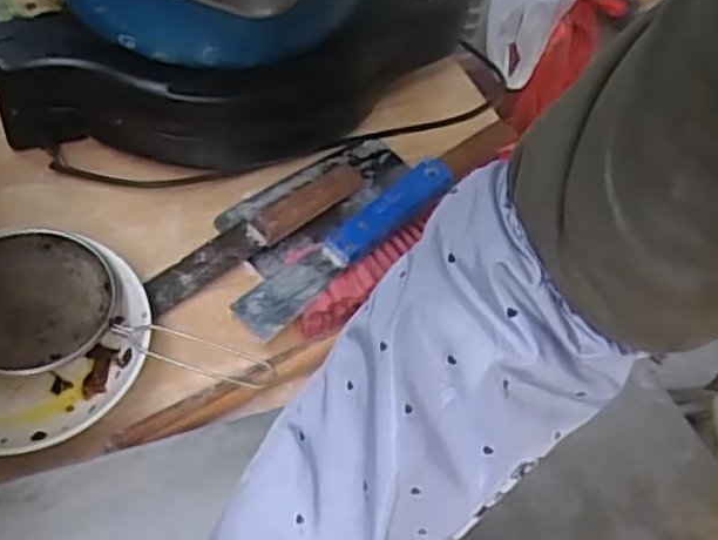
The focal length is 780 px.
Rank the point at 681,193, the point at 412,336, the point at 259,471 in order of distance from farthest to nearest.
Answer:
the point at 259,471 > the point at 412,336 > the point at 681,193

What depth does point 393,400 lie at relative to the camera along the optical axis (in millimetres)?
330

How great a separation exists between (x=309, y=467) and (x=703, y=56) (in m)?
0.23

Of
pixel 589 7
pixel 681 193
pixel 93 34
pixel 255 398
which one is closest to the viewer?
pixel 681 193

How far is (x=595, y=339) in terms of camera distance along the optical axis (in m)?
0.33

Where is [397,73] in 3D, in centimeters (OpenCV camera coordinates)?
(3.4, -18.7, 76.7)

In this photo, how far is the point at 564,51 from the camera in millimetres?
1116

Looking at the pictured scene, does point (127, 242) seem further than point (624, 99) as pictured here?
Yes

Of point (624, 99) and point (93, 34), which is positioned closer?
point (624, 99)

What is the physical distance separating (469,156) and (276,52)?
0.23 metres

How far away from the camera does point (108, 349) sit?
57.8cm

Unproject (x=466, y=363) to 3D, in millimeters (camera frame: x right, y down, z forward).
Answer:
(44, 40, 332)

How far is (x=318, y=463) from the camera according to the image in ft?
1.18

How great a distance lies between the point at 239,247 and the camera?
0.66 m

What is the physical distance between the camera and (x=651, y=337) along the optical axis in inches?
12.58

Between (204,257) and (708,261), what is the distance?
445mm

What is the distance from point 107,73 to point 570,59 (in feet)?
2.40

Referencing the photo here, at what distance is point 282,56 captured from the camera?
0.64 m

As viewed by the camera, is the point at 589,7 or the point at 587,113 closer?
the point at 587,113

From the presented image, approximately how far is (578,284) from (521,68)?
33.23 inches

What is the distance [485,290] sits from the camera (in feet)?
1.09

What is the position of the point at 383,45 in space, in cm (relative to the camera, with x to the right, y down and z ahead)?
(1.9, -20.0, 71.6)

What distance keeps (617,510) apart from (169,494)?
0.954ft
